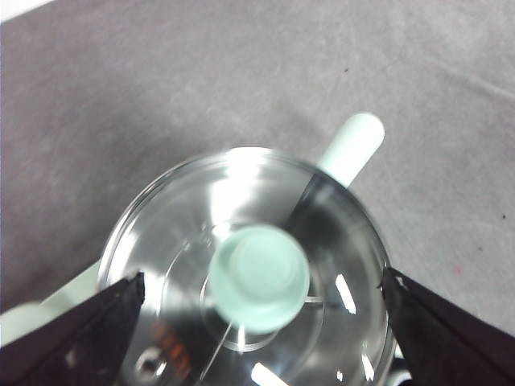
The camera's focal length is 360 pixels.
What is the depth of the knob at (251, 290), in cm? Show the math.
Real span ≈ 4.7 cm
Opposite edges: (231, 321), (289, 234)
Apparent span = √((289 - 231)² + (321 - 234)²) = 105 px
Distance from the camera = focal length × real span / apparent span = 360 × 4.7 / 105 = 16.1 cm
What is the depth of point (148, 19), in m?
0.44
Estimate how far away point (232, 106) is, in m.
0.41
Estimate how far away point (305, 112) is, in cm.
41.4
